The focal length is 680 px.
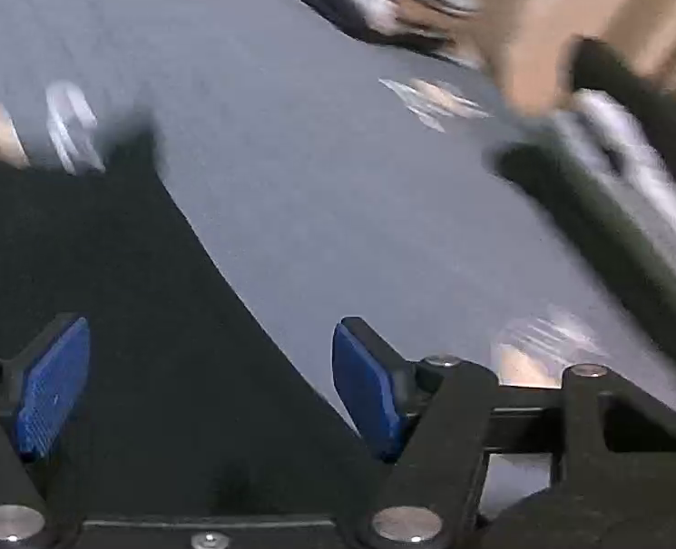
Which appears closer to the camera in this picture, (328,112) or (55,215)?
(55,215)

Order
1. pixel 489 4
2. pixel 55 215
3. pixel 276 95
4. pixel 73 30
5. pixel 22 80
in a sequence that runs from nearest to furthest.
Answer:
pixel 55 215, pixel 22 80, pixel 73 30, pixel 276 95, pixel 489 4

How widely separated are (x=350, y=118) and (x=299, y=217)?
172mm

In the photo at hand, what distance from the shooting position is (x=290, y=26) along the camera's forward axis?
25.27 inches

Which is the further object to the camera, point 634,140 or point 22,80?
point 634,140

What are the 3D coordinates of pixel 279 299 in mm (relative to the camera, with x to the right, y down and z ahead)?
(-29, 13, 342)

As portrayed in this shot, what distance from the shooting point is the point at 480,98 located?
824mm

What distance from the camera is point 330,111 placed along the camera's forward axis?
0.539 metres

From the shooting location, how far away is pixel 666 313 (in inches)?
22.15

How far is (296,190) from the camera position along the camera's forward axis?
424 mm

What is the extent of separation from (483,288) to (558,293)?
9.9 cm

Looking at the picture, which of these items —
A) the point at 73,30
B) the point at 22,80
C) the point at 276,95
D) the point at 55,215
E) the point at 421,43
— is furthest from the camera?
the point at 421,43

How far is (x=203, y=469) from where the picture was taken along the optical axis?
8.89 inches

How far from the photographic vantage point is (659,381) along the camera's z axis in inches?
20.14

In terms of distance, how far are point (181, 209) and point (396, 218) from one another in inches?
6.78

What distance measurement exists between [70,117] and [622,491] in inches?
13.42

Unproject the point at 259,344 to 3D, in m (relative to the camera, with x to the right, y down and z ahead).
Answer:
(-0.033, 0.030, 0.290)

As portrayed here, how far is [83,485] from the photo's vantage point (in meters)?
0.191

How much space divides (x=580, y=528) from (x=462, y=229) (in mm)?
453

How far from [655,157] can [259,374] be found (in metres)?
0.464

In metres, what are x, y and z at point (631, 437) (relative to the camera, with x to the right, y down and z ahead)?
(0.041, 0.024, 0.087)

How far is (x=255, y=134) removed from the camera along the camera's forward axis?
44.3 centimetres
